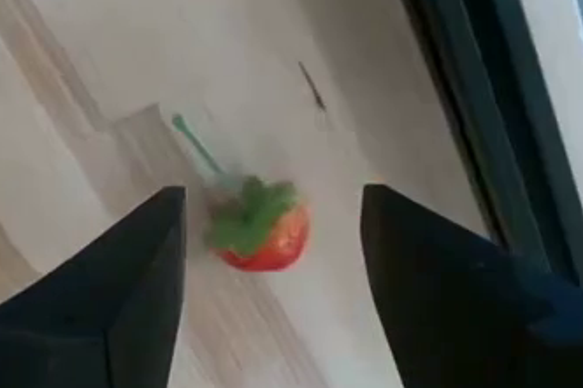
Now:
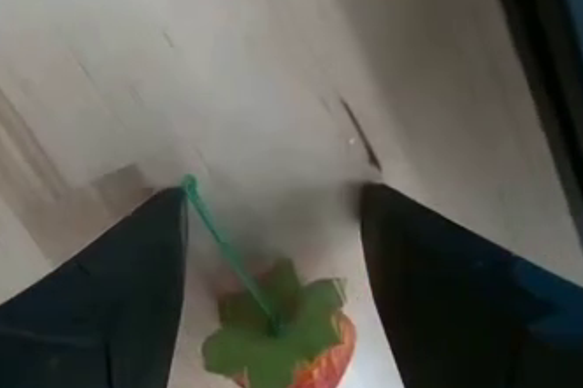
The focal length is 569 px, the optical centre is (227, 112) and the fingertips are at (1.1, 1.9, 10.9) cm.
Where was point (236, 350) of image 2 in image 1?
[223, 234]
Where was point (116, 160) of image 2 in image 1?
[143, 101]
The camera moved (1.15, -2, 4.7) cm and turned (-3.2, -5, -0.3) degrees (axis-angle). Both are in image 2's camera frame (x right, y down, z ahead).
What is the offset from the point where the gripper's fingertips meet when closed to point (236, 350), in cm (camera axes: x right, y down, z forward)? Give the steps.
In image 1: (223, 234)
Lens distortion: small
Without the rotation = (223, 234) rotated by (3.2, 5, 0.3) degrees = (272, 202)
Shift in y = 202 − 350 = -148 px
Pixels from centre = 202 − 112 = 90 px
Depth = (focal length × move down − pixels from centre × move ahead) ÷ shift = (569 × (-2) − 90 × 4.7) ÷ (-148) = (-1138 − 423) ÷ (-148) = -1561 ÷ (-148) = 10.5 cm
Right of the camera = (x − centre x) × depth ÷ focal length = (236 − 227) × 10.5 ÷ 569 = 0.2 cm
Down from the camera = (y − centre y) × depth ÷ focal length = (350 − 112) × 10.5 ÷ 569 = 4.4 cm
Offset = (right, down, depth) − fingertips = (0.2, 4.4, 10.5) − (1.1, 1.9, 10.9) = (-0.9, 2.5, -0.4) cm
If I closed now, would that point be between the fingertips? no
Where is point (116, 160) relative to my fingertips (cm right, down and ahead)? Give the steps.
In image 1: (143, 101)
Lens distortion: small
Without the rotation = (143, 101) rotated by (3.2, 5, 0.3) degrees = (193, 69)
Shift in y = 69 − 160 = -91 px
Pixels from centre = 69 − 112 = -43 px
Depth = (focal length × move down − pixels from centre × move ahead) ÷ shift = (569 × (-2) − (-43) × 4.7) ÷ (-91) = (-1138 − (-202.1)) ÷ (-91) = -935.9 ÷ (-91) = 10.3 cm
Right of the camera = (x − centre x) × depth ÷ focal length = (116 − 227) × 10.3 ÷ 569 = -2.0 cm
Down from the camera = (y − centre y) × depth ÷ focal length = (160 − 112) × 10.3 ÷ 569 = 0.9 cm
Offset = (right, down, depth) − fingertips = (-2.0, 0.9, 10.3) − (1.1, 1.9, 10.9) = (-3.1, -1.0, -0.6) cm
If I closed now, would that point be between the fingertips? maybe
